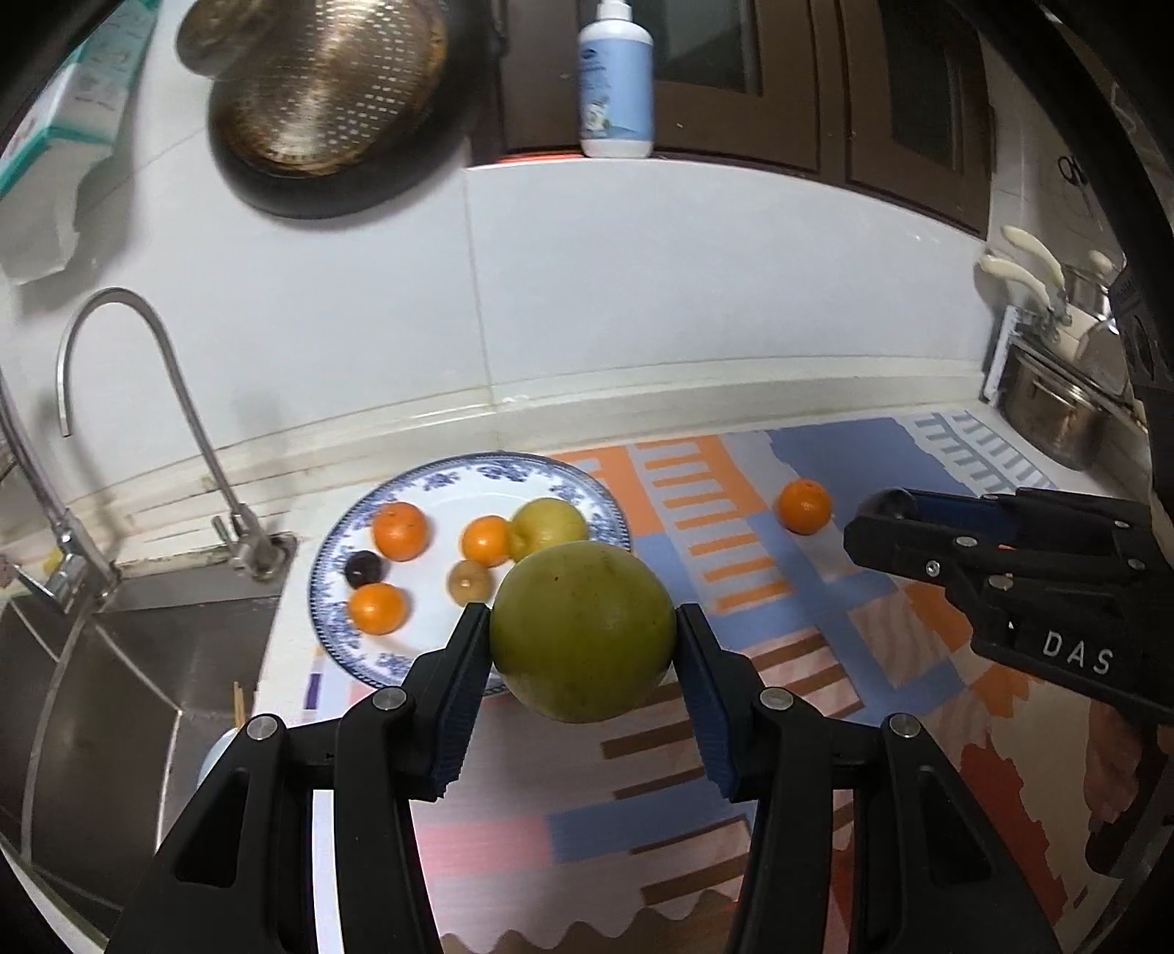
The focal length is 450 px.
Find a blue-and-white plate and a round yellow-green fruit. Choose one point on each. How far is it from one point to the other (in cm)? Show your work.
Blue-and-white plate: at (454, 492), depth: about 34.6 cm
Round yellow-green fruit: at (580, 621), depth: about 9.9 cm
Difference in the image plane: about 10.5 cm
Depth difference = 34.6 - 9.9 = 24.7 cm
Distance = sqrt(difference in the image plane^2 + depth difference^2) = sqrt(10.5^2 + 24.7^2) = 26.8 cm
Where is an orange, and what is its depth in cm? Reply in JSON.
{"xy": [805, 505], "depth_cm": 28.3}
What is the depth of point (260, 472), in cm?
34.7
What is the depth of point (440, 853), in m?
0.147
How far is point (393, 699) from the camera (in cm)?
7.5
